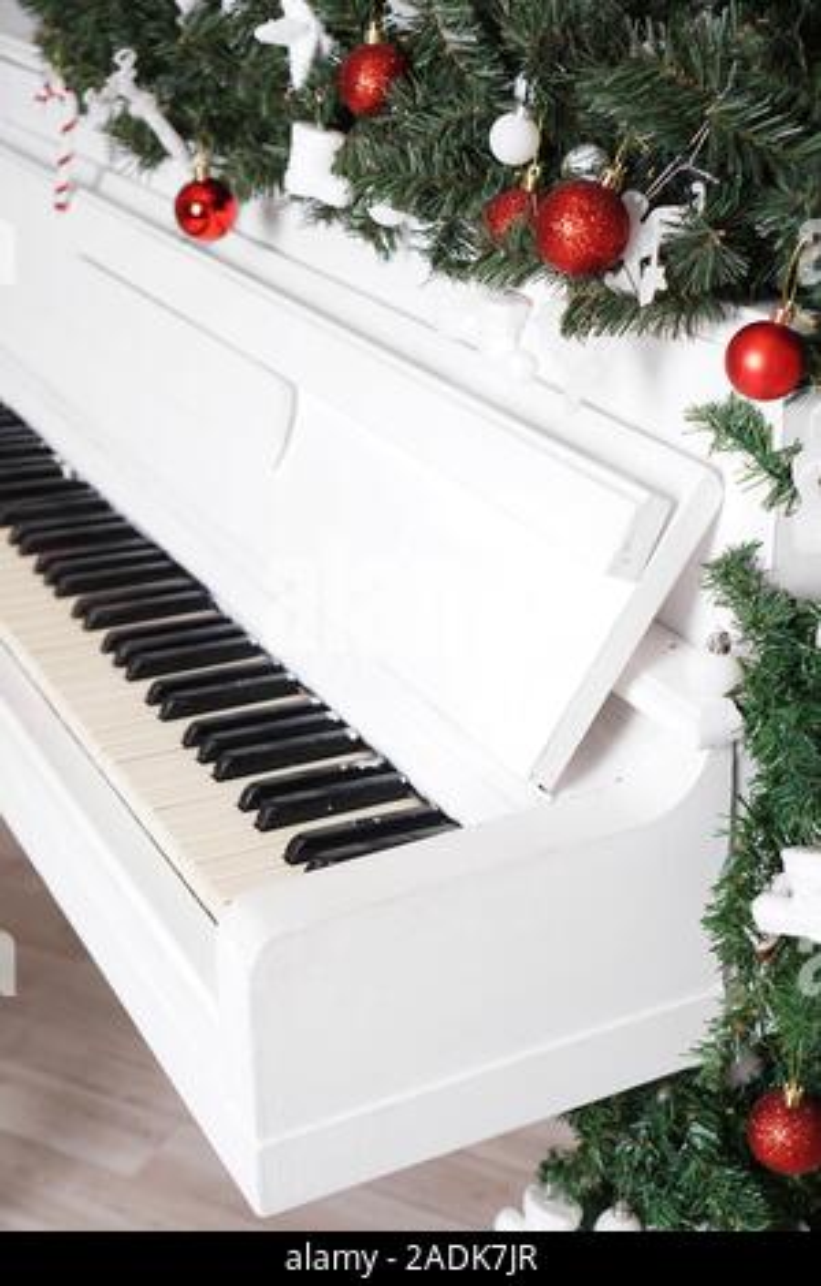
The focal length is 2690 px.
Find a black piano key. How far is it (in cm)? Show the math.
Position in the image: (362, 838)
Edges: (285, 857), (452, 822)
Size in pixels = √((452 − 285)² + (857 − 822)²) = 171 px
Physical size ≈ 8.6 cm
Depth = focal length × physical size / size in pixels = 2690 × 8.6 / 171 = 135.3 cm
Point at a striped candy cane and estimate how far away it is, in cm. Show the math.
Position in the image: (64, 140)
Edges: (61, 83), (64, 212)
Size in pixels = √((64 − 61)² + (212 − 83)²) = 129 px
Physical size ≈ 8.9 cm
Depth = focal length × physical size / size in pixels = 2690 × 8.9 / 129 = 185.6 cm
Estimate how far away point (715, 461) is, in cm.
129.6
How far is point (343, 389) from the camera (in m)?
1.52
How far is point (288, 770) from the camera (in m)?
1.45
